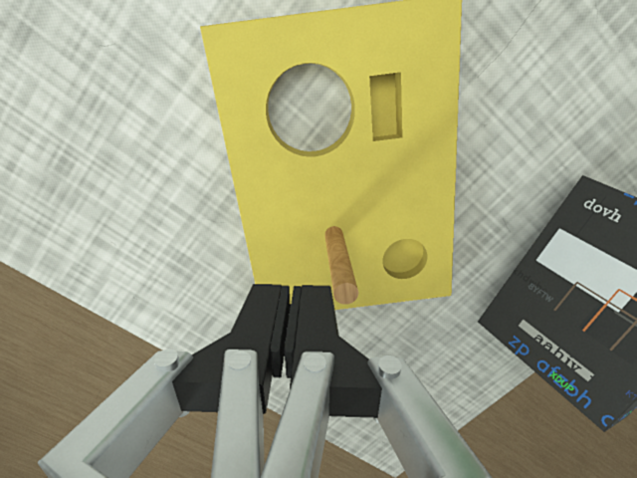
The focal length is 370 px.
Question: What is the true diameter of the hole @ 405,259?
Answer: 2.8 cm

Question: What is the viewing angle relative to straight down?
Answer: 24°

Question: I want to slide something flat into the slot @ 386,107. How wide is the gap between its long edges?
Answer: 1.6 cm

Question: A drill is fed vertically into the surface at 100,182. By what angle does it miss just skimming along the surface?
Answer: 90°

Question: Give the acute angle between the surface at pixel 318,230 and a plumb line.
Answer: 89°

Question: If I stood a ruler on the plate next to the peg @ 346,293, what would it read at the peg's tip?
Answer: 6.5 cm

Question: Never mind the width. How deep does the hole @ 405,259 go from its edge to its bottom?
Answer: 0.9 cm

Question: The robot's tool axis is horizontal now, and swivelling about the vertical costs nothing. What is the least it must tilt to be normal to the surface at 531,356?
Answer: 29°

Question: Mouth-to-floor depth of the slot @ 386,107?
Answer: 1.3 cm

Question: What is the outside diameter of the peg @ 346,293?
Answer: 1.1 cm

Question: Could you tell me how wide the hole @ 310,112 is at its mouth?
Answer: 4.6 cm

